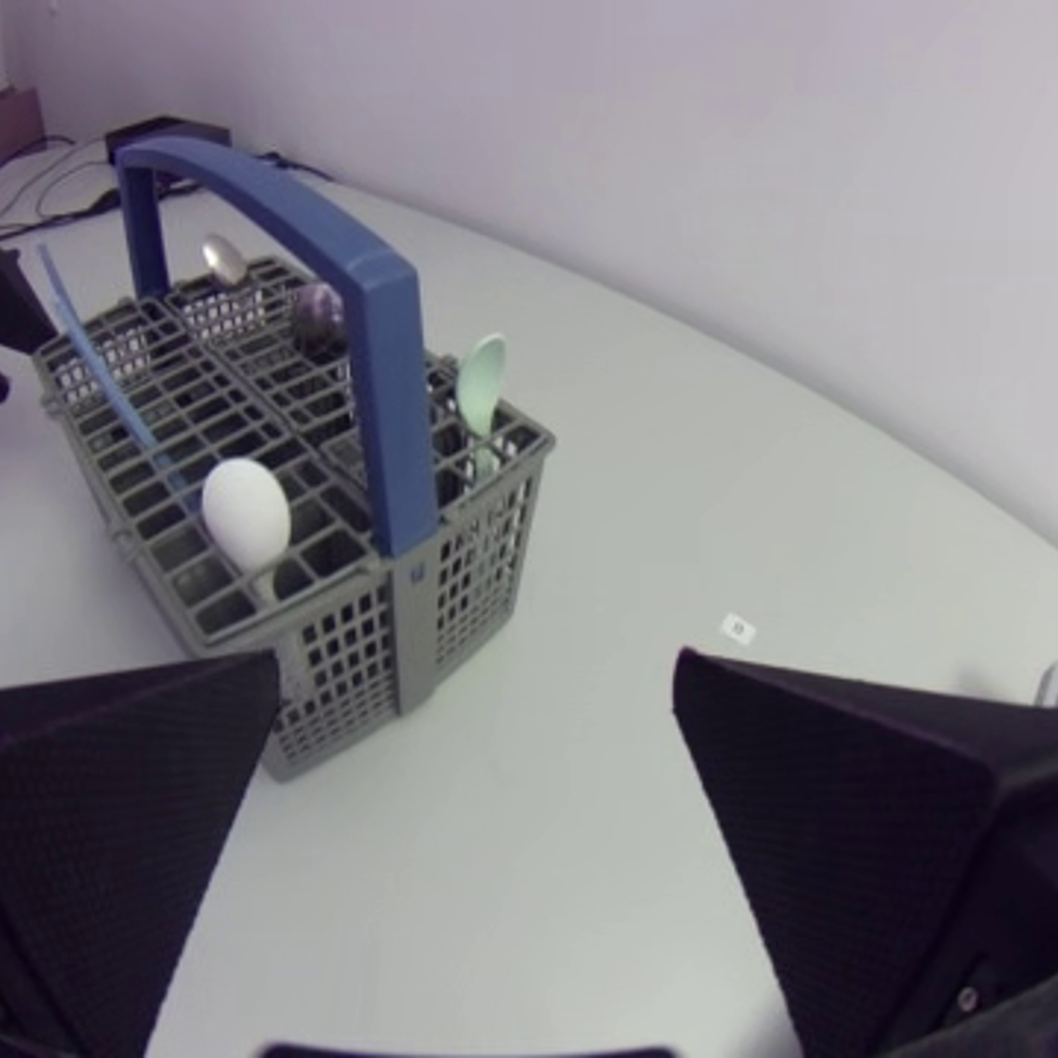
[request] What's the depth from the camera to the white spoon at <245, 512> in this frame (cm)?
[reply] 18.3
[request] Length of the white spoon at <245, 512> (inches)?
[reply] 1.4
